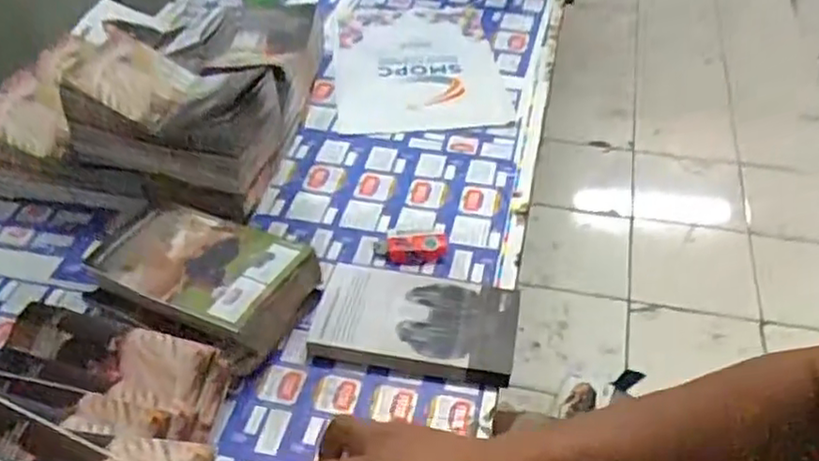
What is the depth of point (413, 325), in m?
0.595
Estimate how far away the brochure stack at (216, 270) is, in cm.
60.2
